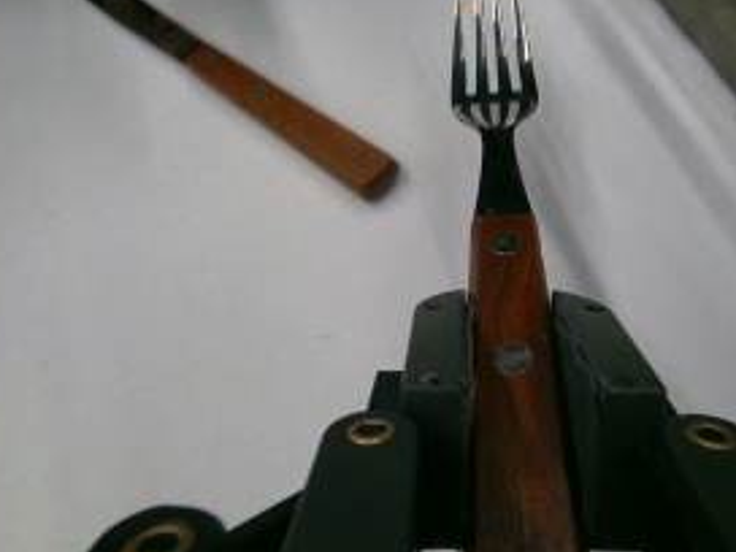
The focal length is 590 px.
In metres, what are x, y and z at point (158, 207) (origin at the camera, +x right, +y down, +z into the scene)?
(-0.071, -0.023, 0.214)

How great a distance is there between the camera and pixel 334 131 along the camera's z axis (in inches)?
7.84

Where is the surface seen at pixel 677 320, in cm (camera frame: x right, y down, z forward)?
(8.6, 1.2, 15.2)

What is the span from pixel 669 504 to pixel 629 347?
0.023m

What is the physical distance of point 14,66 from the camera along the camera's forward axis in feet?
0.869

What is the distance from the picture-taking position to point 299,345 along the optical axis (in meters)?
0.177

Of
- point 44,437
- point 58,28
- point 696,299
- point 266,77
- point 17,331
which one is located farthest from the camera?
point 58,28

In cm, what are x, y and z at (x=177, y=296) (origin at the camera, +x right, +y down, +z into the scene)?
(-5.9, 0.7, 19.5)

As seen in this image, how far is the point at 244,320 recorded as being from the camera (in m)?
0.185

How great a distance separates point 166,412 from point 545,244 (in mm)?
121

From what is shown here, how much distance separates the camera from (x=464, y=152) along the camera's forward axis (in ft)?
0.640

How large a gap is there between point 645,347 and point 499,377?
0.088m

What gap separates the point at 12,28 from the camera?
276 mm

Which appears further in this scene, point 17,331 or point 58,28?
point 58,28

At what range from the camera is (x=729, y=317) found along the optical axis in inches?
5.87

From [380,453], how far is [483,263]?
5.6 cm

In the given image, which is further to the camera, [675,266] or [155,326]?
[155,326]

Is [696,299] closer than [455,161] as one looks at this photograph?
Yes

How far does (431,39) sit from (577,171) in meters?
0.081

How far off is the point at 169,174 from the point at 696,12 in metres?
0.188

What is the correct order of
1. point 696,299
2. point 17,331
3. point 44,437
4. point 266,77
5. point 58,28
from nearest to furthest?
1. point 696,299
2. point 44,437
3. point 17,331
4. point 266,77
5. point 58,28

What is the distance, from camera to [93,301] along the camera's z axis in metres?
0.201

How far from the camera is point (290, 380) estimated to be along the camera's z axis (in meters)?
0.172
